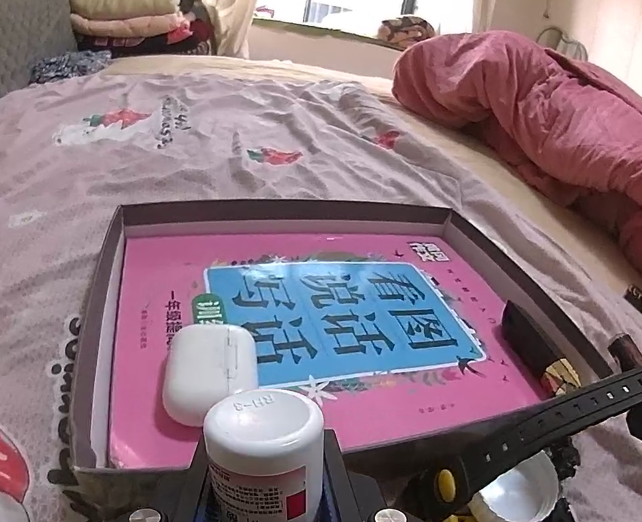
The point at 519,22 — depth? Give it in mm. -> Its depth is about 2719 mm.
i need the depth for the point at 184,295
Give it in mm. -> That's 251 mm.
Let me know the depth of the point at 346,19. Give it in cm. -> It's about 326.7 cm away.
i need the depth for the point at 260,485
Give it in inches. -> I'd say 2.9 in.
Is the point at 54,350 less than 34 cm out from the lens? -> Yes.
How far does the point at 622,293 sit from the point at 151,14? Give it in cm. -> Estimated: 189.9 cm.
